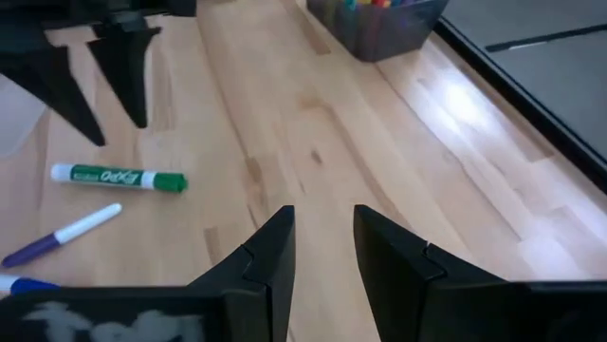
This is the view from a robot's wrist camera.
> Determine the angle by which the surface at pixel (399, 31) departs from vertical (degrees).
5
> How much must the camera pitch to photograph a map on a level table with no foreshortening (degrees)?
35
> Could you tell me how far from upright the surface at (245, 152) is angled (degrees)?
90
